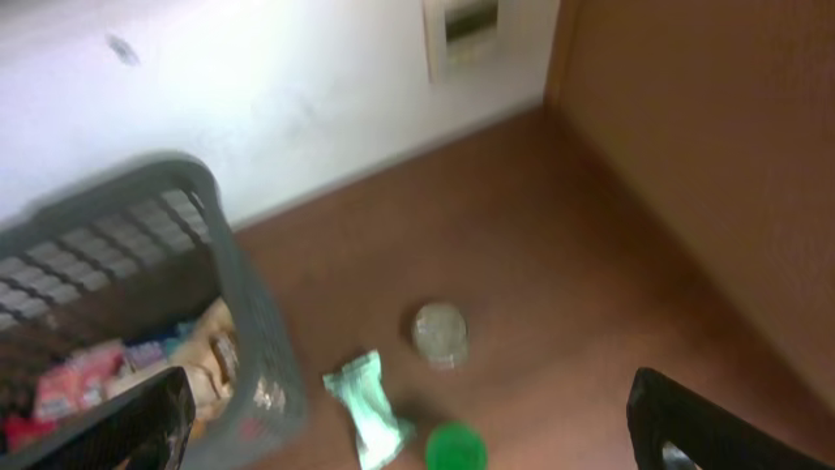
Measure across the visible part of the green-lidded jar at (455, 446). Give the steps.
Physical span ~ 7.1 cm
Edges: (427, 446), (485, 446)
Apparent span = 485 - 427 = 58 px
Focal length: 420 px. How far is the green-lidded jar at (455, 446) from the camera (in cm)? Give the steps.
Depth = focal length * physical span / apparent span = 420 * 7.1 / 58 = 51.4 cm
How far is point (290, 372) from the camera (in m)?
0.52
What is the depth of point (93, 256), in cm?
47.5
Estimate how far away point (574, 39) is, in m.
0.67
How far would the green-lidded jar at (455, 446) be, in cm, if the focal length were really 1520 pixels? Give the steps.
Depth = focal length * physical span / apparent span = 1520 * 7.1 / 58 = 186.1 cm
